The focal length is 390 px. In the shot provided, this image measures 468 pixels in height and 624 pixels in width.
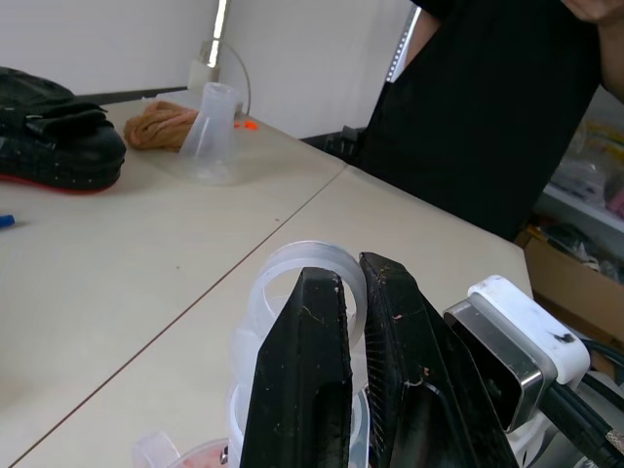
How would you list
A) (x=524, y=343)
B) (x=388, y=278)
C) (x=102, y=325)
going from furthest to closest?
(x=102, y=325), (x=524, y=343), (x=388, y=278)

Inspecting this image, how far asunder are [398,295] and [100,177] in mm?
452

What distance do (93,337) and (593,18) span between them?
0.779 meters

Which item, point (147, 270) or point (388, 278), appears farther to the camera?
point (147, 270)

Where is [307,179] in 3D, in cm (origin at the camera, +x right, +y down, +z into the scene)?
(-0.5, -10.2, 69.3)

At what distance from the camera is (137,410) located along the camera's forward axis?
0.267 meters

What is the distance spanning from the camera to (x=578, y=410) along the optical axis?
0.122 m

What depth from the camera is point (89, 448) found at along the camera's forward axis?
0.783 feet

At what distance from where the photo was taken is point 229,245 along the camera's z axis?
0.455 meters

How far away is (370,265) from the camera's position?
89mm

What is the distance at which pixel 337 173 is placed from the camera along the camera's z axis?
30.80 inches

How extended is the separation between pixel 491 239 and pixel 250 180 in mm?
518

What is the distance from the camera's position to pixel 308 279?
0.082 m

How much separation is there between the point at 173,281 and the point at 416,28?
753mm

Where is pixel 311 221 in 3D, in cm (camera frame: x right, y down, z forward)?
(0.2, -2.2, 56.7)

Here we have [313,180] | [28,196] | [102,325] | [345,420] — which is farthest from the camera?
[313,180]

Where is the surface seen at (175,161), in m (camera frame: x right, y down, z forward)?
(-0.200, -0.112, 0.571)

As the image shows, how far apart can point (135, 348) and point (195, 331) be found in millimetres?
52

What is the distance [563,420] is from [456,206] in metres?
0.747

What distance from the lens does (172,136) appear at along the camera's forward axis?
0.566 m

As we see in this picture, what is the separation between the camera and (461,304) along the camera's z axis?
15.0 centimetres

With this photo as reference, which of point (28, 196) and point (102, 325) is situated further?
point (28, 196)

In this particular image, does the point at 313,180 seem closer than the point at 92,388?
No
